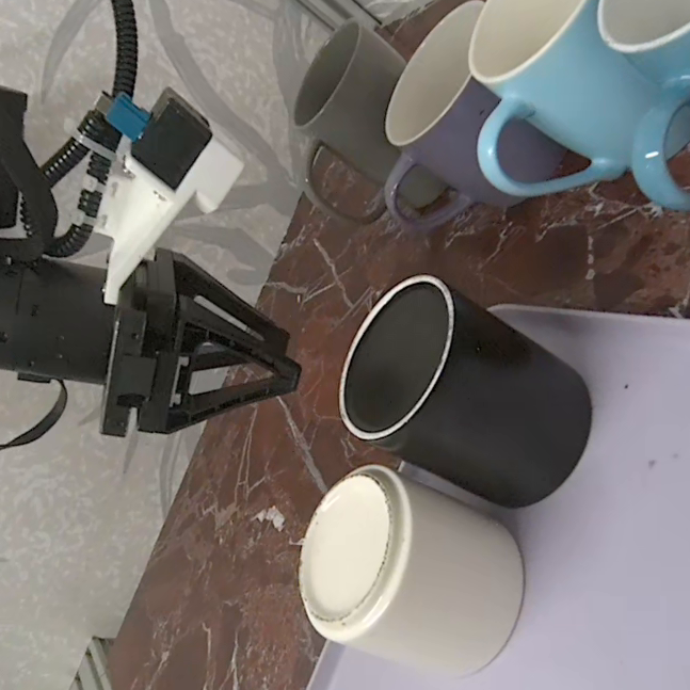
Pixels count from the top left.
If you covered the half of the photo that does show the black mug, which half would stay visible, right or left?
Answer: Left.
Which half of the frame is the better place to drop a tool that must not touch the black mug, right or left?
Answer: Left.
